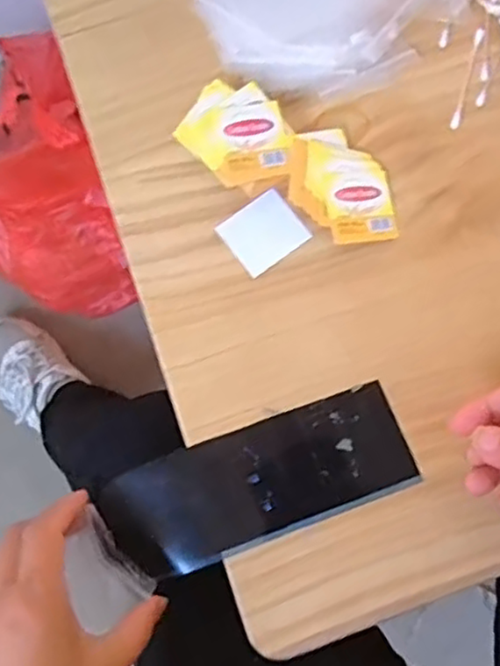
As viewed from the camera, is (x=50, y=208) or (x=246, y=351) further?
(x=50, y=208)

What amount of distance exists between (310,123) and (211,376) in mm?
171

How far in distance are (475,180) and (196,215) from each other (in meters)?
0.169

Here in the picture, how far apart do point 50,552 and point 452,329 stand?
0.243m

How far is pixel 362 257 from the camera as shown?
39.8 centimetres

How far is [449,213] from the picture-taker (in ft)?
1.309

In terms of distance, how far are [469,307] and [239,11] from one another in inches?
8.98

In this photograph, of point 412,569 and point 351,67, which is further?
point 351,67

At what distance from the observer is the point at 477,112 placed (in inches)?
16.21

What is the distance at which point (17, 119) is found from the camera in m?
0.956

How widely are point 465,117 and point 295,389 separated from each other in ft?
0.654

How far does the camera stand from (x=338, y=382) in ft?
1.238

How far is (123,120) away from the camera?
0.427 metres

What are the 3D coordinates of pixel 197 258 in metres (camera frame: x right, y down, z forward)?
(-0.030, -0.043, 0.398)

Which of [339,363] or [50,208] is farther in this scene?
[50,208]

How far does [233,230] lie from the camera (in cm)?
40.0

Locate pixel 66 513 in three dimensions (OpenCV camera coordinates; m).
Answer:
(-0.093, 0.092, 0.350)

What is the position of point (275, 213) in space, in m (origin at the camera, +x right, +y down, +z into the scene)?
(0.015, -0.071, 0.402)

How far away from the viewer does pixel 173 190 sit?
0.410 meters

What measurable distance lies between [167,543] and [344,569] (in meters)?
0.098

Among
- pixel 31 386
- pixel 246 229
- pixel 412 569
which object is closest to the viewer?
pixel 412 569

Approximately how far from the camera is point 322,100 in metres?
0.412

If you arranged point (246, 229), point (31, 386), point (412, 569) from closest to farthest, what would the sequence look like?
point (412, 569), point (246, 229), point (31, 386)
